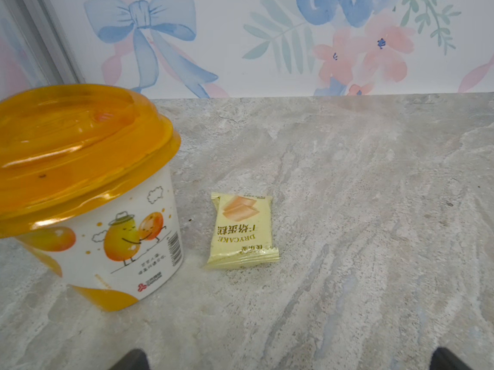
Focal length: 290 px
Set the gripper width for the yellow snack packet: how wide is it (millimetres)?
44 millimeters
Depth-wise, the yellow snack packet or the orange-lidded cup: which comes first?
the orange-lidded cup
